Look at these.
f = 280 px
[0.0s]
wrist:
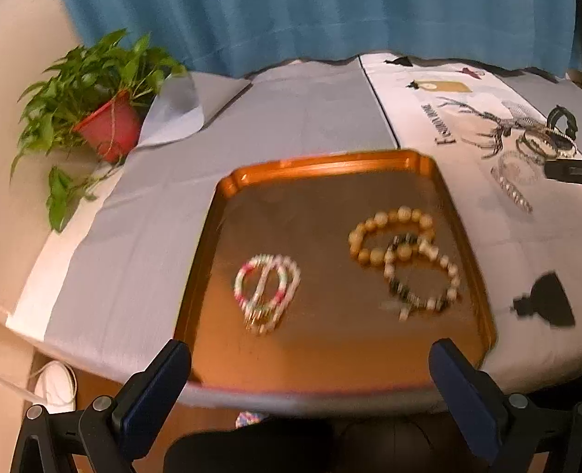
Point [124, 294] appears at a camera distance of 0.289 m.
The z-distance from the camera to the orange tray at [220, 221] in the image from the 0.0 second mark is 0.319 m.
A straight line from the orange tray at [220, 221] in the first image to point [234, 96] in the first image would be 0.399 m long.
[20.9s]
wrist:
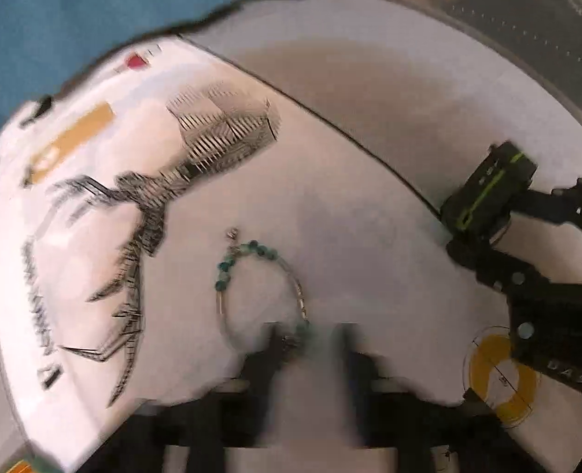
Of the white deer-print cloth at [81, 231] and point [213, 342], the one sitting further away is the white deer-print cloth at [81, 231].
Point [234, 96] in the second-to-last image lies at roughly 0.578 m from the camera.
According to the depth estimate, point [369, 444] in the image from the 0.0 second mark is 0.516 m from the camera.
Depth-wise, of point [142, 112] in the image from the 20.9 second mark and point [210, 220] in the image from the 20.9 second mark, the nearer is point [210, 220] in the image from the 20.9 second mark.
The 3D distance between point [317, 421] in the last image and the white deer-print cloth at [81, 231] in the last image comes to 0.190 m.
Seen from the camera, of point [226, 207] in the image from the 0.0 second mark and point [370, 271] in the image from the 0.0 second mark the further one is point [226, 207] in the image from the 0.0 second mark.
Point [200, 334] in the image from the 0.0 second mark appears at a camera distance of 0.234 m.
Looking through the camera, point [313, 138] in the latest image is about 0.186 m away.
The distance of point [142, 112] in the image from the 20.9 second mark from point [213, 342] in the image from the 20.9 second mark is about 0.212 m.
